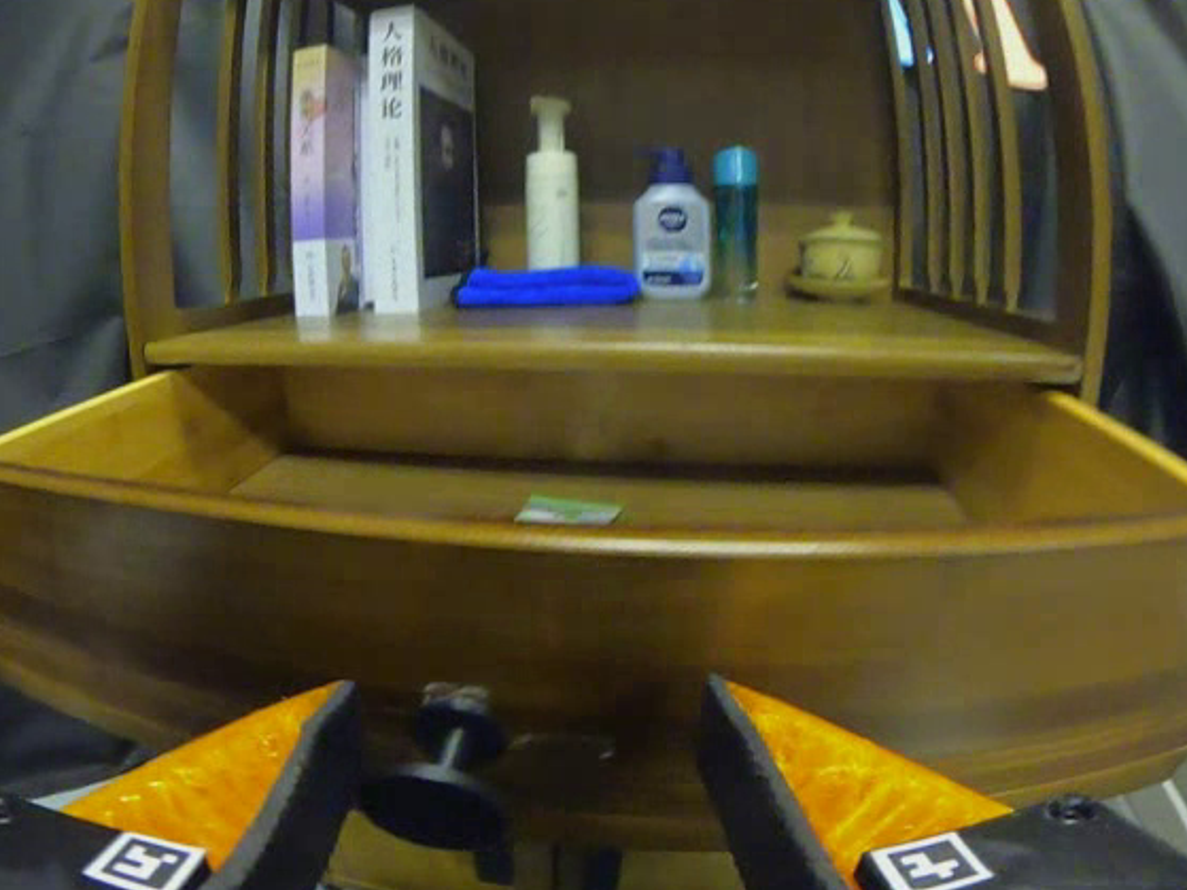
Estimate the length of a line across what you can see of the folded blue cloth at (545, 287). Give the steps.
Physical size ≈ 13.8 cm
Opposite edges: (457, 290), (641, 285)
Size in pixels = √((641 - 457)² + (290 - 285)²) = 184 px
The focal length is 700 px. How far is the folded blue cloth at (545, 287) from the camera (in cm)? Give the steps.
Distance from the camera = focal length × physical size / size in pixels = 700 × 13.8 / 184 = 52.5 cm
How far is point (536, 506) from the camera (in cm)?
41.0
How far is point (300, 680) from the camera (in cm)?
16.8
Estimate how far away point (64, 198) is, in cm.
75.4
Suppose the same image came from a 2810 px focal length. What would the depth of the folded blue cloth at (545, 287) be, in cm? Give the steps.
Distance from the camera = focal length × physical size / size in pixels = 2810 × 13.8 / 184 = 210.8 cm
